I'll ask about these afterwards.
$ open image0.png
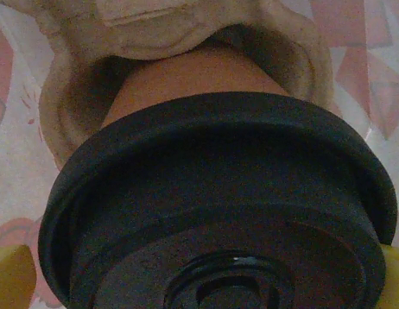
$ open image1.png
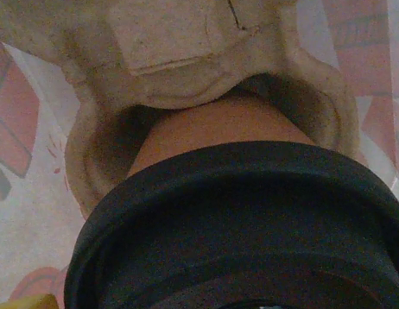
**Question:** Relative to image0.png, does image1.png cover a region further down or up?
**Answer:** up

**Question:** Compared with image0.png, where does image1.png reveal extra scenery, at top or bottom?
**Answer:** top

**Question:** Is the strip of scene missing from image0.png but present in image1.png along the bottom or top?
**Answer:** top

